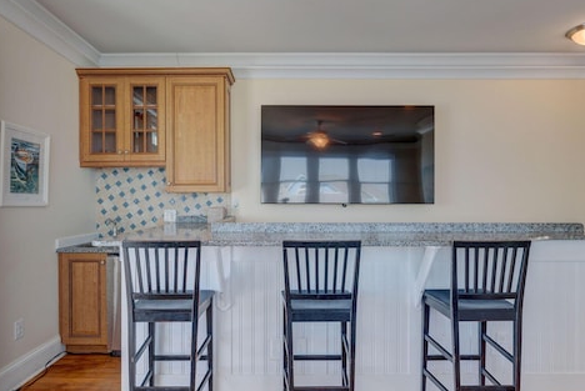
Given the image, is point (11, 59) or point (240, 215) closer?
point (11, 59)

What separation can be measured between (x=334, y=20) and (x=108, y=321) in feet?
10.1

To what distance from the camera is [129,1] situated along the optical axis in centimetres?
266

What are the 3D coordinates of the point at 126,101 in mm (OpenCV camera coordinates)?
(-1551, -872, 3430)

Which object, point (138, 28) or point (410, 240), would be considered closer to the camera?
point (410, 240)

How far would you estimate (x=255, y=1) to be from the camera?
2.65 m

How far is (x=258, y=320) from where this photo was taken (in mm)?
2316

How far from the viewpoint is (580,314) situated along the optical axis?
2.34 metres

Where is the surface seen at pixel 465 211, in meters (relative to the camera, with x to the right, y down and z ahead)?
(1.75, 0.17, 3.74)

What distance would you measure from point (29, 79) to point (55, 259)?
142cm

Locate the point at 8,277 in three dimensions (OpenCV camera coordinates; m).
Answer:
(-1.97, 0.57, 2.47)

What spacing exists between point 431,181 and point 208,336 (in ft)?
8.50

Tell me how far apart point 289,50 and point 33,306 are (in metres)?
3.05

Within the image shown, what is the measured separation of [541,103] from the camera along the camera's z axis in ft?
12.3

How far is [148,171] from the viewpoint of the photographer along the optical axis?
12.1 ft

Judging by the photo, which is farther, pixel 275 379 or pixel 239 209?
pixel 239 209

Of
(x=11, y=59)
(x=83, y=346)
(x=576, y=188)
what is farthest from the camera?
(x=576, y=188)

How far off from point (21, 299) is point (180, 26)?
7.95 feet

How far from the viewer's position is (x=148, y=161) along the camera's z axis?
343 centimetres

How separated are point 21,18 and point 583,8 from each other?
406 cm

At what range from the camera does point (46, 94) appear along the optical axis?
9.70ft

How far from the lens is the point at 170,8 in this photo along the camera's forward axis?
2744 millimetres

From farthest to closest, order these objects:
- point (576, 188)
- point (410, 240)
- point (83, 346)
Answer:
point (576, 188) > point (83, 346) > point (410, 240)
